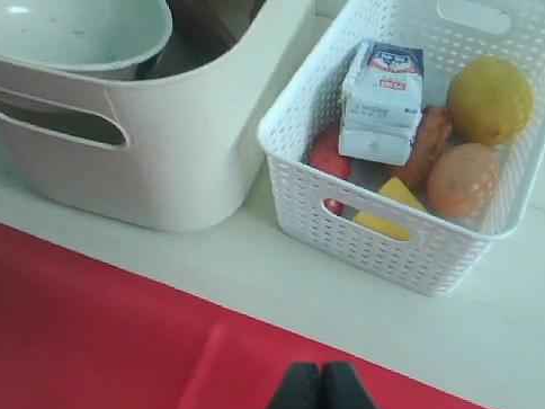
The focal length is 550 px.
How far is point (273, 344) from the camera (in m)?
0.32
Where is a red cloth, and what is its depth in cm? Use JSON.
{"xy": [112, 385], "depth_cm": 30.7}
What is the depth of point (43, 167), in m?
0.33
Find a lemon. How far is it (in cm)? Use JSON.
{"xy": [490, 100], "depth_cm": 37.6}
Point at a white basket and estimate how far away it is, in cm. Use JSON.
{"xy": [429, 264], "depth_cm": 31.9}
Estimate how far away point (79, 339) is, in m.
0.32
